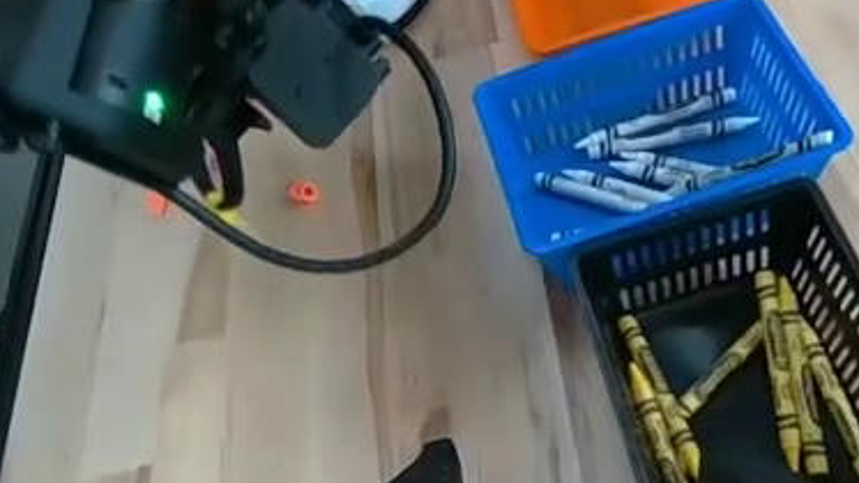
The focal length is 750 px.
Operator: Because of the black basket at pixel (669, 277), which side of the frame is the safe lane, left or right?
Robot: left
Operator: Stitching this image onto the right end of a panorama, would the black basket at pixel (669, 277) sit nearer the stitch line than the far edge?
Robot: no
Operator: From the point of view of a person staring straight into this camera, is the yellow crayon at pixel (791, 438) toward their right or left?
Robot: left
